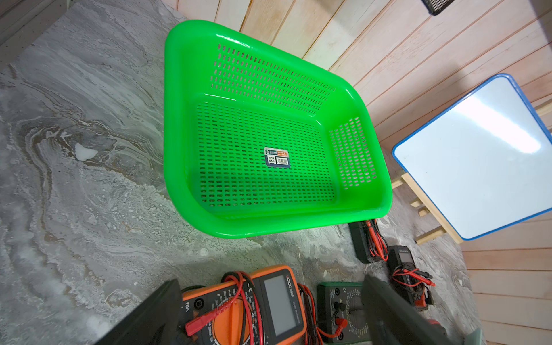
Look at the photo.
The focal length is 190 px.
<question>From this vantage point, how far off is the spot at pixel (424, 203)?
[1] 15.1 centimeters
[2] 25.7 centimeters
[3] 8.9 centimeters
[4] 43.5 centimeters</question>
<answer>4</answer>
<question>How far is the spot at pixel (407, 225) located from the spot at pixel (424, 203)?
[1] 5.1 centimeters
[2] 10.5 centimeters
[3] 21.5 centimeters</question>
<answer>2</answer>
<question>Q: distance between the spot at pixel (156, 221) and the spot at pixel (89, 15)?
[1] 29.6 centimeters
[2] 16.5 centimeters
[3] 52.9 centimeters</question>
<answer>1</answer>
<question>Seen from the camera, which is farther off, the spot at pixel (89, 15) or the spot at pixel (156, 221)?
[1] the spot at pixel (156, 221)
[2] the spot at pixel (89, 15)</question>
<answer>2</answer>
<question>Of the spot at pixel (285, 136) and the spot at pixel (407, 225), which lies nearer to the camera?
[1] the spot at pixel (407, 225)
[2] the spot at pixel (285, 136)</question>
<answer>2</answer>
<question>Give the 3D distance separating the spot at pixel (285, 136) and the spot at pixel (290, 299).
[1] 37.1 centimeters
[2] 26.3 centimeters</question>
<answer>2</answer>
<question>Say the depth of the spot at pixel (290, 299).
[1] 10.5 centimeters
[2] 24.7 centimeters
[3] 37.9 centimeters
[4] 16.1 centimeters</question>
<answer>2</answer>
